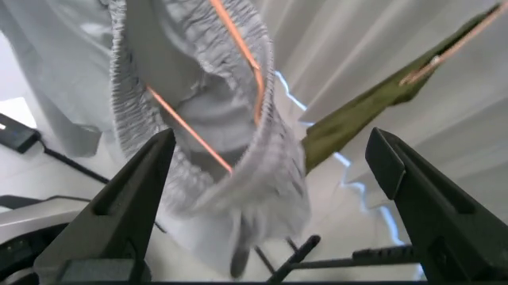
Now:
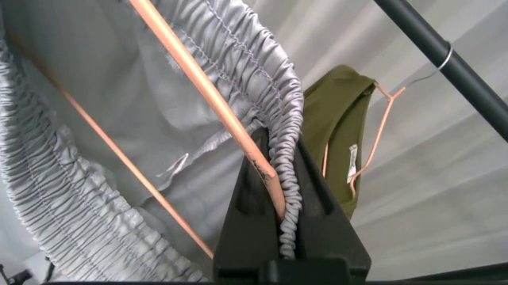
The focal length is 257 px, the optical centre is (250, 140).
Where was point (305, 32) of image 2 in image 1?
out of view
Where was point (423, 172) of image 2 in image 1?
out of view
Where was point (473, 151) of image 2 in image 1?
out of view
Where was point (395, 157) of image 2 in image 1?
[496, 105]
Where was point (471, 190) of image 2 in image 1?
out of view
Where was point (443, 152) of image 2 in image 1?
out of view
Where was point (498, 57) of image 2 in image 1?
out of view
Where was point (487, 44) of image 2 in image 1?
out of view
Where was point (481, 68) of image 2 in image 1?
out of view
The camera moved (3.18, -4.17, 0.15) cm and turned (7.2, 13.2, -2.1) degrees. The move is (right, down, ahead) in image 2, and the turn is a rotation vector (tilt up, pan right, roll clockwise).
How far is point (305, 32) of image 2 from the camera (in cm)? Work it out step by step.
Match in image 1: out of view, so can't triangulate
Depth by eye ≈ 107.9 cm
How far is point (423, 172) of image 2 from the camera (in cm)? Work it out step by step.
Match in image 1: out of view, so can't triangulate
Depth by eye ≈ 90.8 cm
